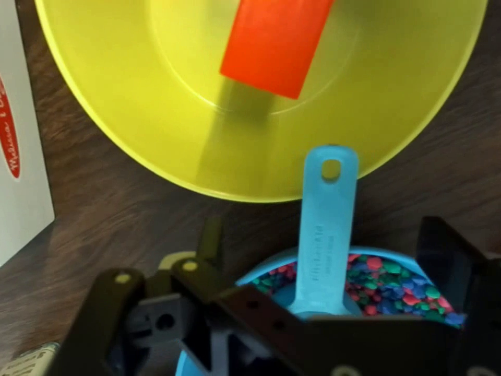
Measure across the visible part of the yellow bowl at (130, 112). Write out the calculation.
True size ≈ 15.3 cm
Edges: (78, 101), (444, 101)
Size in the image = 444 - 78 = 366 px
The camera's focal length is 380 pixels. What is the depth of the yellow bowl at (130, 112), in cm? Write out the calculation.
Depth = focal length * true size / size in the image = 380 * 15.3 / 366 = 15.9 cm
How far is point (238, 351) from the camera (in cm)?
10.2
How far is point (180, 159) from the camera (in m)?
0.178
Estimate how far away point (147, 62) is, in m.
0.198
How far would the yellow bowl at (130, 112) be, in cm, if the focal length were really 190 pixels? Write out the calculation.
Depth = focal length * true size / size in the image = 190 * 15.3 / 366 = 7.9 cm
